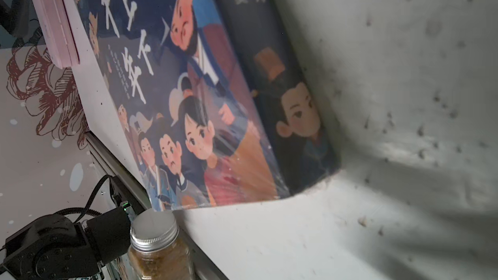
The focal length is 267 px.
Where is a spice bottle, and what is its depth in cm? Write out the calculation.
Pixel: (165, 276)
Opposite edges: (137, 278), (192, 263)
Size in the image = √((192 − 137)² + (278 − 263)²) = 57 px
Actual size ≈ 5.0 cm
Distance = focal length × actual size ÷ size in the image = 267 × 5.0 ÷ 57 = 23.4 cm
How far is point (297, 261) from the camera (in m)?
0.138
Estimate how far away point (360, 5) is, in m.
0.078
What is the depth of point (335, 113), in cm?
9.6
